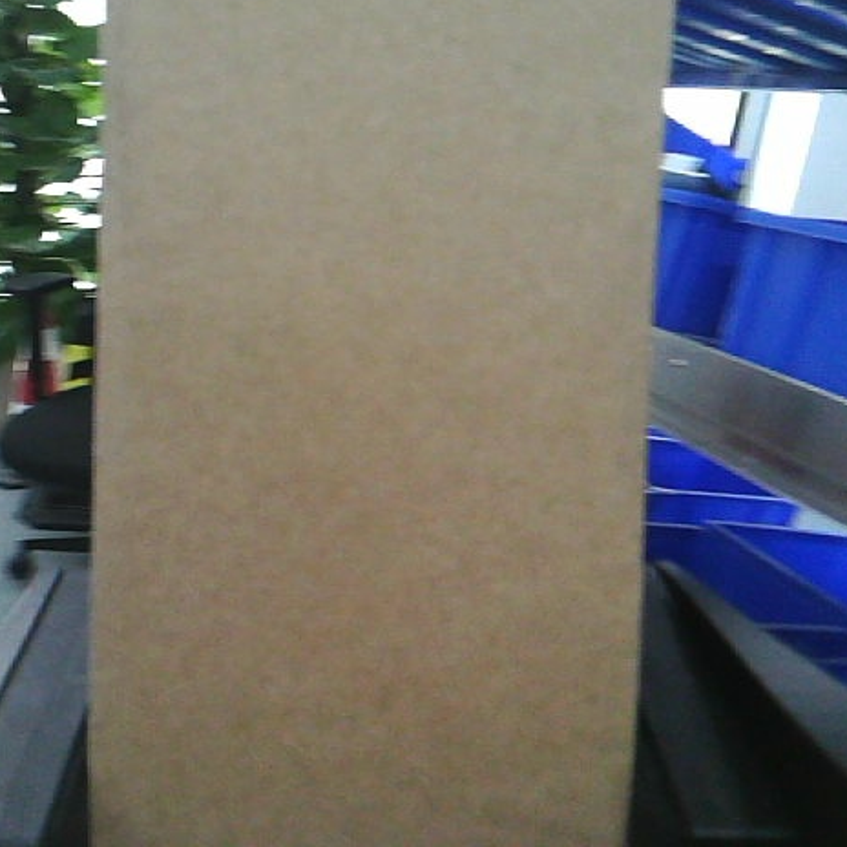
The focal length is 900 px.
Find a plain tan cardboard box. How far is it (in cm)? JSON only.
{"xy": [384, 409], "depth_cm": 8.2}
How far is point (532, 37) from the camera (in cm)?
7.8
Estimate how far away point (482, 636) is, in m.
0.081
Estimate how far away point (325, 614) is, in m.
0.081
